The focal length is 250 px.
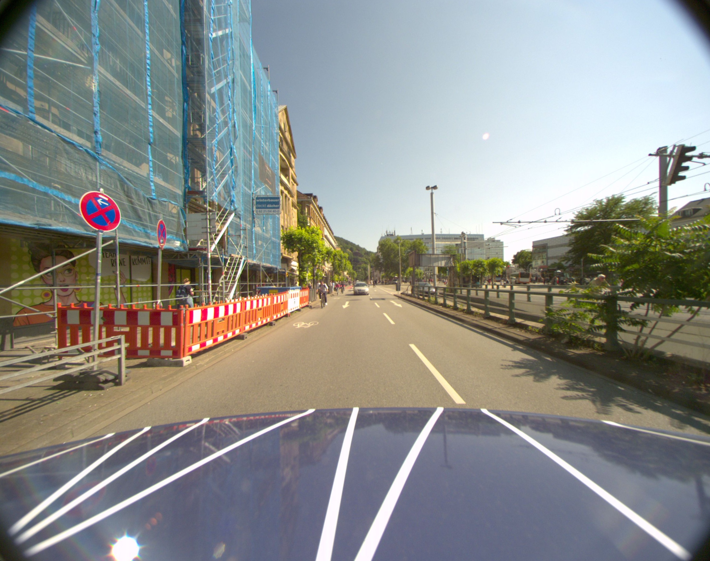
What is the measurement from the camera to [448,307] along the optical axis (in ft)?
42.6

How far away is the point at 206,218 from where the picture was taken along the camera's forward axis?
6.03 m

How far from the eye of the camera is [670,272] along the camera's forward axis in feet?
13.7

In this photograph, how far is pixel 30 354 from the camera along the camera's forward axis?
5805 millimetres

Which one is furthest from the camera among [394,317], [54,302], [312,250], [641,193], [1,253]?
[641,193]

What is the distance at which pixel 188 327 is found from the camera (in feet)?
16.2

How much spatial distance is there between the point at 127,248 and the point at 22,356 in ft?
10.4

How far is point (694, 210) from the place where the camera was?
172 feet

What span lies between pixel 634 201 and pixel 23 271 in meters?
64.2

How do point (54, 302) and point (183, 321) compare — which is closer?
point (183, 321)

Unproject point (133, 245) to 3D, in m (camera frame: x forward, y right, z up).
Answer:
(6.81, -6.08, 1.02)

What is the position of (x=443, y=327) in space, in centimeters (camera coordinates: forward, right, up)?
(837, 292, -149)

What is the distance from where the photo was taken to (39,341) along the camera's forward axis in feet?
21.1

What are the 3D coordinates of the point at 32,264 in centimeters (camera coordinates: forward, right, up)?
(632, -823, 48)

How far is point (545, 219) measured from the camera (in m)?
16.9

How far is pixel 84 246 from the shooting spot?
5.81 m

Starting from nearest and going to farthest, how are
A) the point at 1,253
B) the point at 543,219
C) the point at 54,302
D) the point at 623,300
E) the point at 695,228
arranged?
the point at 695,228
the point at 623,300
the point at 1,253
the point at 54,302
the point at 543,219

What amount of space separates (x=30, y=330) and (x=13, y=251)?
1990 mm

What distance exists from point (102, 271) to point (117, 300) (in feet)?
3.57

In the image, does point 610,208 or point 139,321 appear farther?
point 610,208

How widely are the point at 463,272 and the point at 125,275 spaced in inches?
1776

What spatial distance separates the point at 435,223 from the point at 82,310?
2938 cm

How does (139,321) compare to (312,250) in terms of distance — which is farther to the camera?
(312,250)
